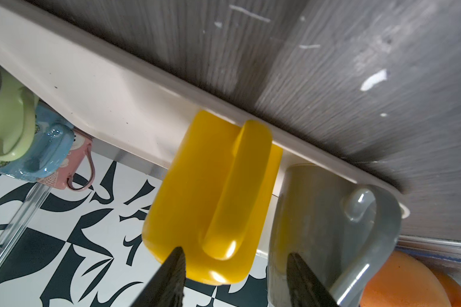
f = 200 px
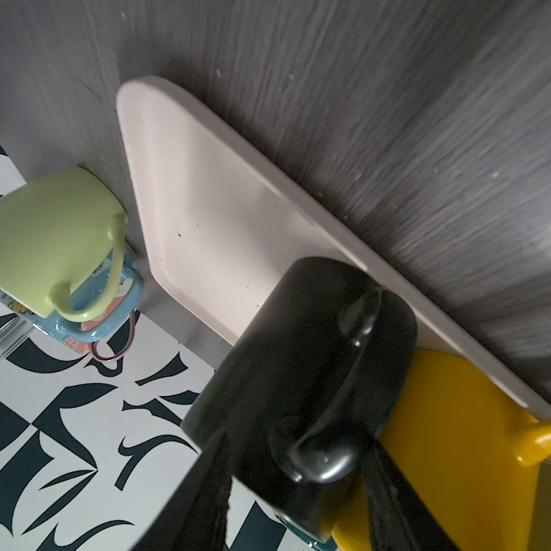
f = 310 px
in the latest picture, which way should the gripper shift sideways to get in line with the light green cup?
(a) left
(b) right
(a) left

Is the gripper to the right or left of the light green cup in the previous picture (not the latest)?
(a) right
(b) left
(a) right

